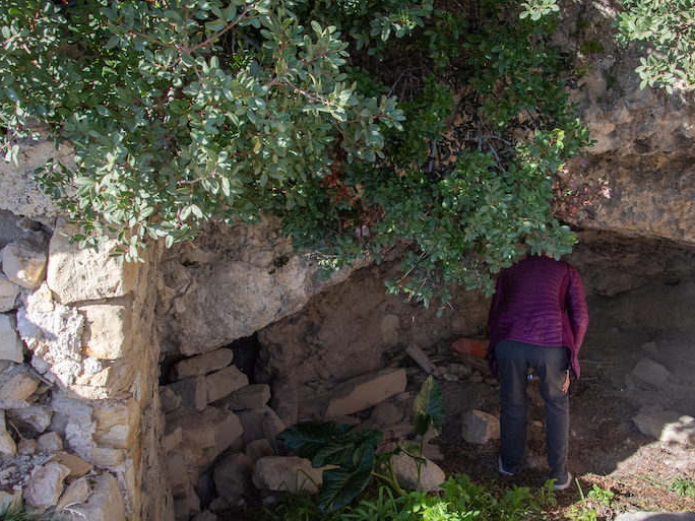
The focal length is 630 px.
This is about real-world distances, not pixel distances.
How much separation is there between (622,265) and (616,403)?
1.67m

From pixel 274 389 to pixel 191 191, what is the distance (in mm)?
2775

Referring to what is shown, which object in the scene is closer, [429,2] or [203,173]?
[203,173]

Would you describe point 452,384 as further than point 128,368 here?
Yes

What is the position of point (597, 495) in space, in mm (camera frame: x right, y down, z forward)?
(1597, 1493, 3976)

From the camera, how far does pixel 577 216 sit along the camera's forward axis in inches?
160

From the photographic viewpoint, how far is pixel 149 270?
321cm

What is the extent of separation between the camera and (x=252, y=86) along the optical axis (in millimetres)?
2057

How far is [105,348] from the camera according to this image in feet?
9.10

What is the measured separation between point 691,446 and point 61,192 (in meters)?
4.30

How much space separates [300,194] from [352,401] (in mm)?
2367

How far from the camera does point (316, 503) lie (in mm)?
3870

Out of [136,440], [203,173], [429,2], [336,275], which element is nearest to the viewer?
[203,173]

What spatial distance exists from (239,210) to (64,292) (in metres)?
0.80

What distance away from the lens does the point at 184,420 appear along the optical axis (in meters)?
4.12

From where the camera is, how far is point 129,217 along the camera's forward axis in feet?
7.43

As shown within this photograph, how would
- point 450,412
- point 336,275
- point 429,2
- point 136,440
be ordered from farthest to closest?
point 450,412 > point 336,275 > point 136,440 > point 429,2

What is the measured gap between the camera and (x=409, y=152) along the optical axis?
2.96 meters

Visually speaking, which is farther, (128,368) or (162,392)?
(162,392)

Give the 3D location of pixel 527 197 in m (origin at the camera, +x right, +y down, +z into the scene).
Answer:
(0.81, -0.28, 2.78)

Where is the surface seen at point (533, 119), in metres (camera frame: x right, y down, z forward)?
(0.95, -0.72, 3.12)

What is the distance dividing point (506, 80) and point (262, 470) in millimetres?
2776

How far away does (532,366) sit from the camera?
4.04m
